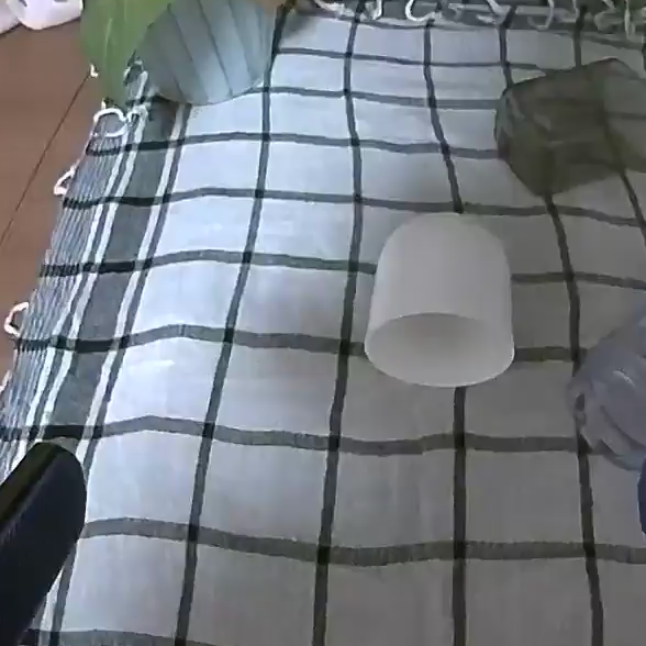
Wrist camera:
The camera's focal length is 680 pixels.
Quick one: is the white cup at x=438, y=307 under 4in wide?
yes

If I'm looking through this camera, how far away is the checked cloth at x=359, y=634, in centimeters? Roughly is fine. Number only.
25

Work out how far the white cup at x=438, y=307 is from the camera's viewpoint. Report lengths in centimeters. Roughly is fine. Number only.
28

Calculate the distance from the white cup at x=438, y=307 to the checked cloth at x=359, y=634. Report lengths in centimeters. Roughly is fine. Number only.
15

